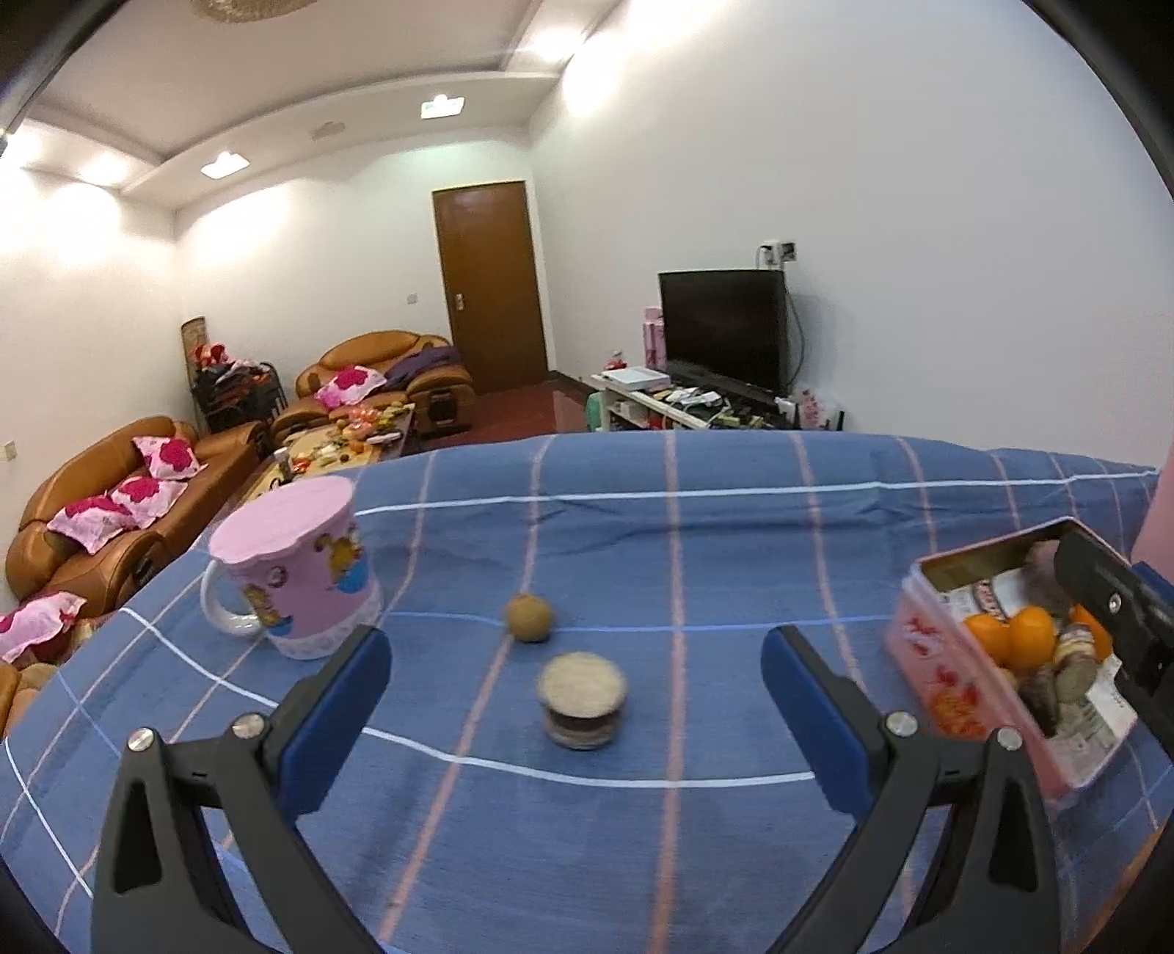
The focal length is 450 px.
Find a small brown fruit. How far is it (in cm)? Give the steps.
Position in the image: (529, 618)
Opposite edges: (505, 618), (555, 618)
Span in pixels = 555 - 505 = 50 px
Physical span ≈ 2.6 cm
Depth = focal length × physical span / span in pixels = 450 × 2.6 / 50 = 23.4 cm
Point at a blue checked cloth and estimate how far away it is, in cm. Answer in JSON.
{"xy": [661, 845], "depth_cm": 12.5}
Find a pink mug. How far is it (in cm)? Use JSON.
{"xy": [294, 573], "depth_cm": 20.2}
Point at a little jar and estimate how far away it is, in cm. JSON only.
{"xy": [582, 699], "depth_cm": 16.2}
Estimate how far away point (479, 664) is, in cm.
21.7
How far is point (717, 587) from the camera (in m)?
0.246
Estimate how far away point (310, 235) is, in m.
2.998
